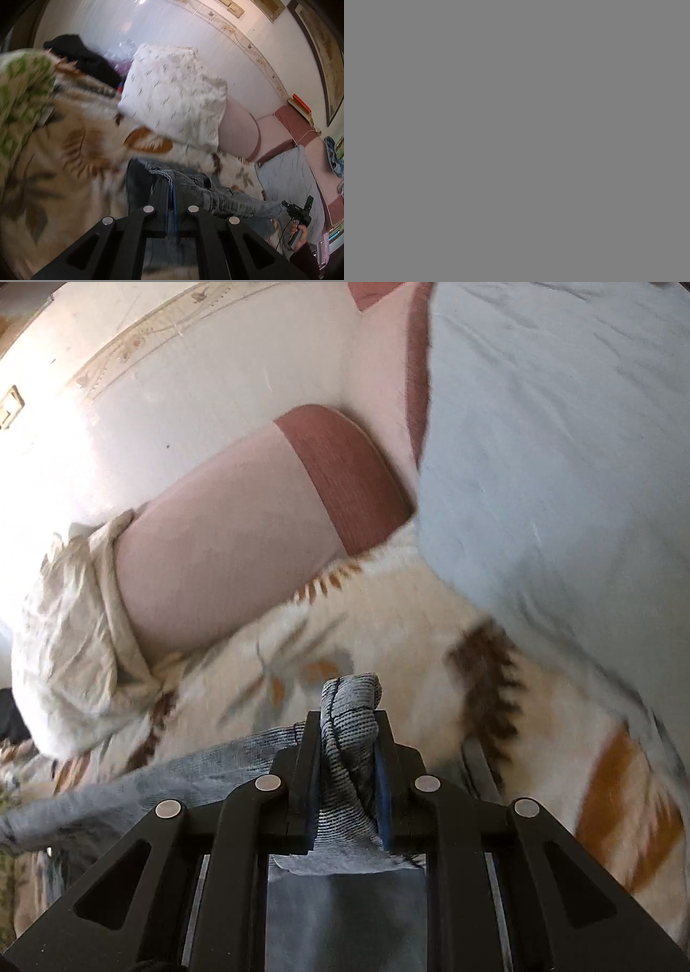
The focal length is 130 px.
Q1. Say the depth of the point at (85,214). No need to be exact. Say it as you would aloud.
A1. Sixteen centimetres

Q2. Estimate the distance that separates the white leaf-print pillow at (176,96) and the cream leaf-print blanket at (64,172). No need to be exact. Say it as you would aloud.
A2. Thirty-four centimetres

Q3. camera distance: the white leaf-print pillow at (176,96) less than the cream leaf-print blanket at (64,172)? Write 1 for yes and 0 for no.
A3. 0

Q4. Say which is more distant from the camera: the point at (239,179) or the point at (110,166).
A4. The point at (239,179)

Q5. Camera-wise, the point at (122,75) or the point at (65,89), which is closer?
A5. The point at (65,89)

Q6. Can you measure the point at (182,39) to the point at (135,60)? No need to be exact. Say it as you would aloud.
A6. Thirty-seven centimetres

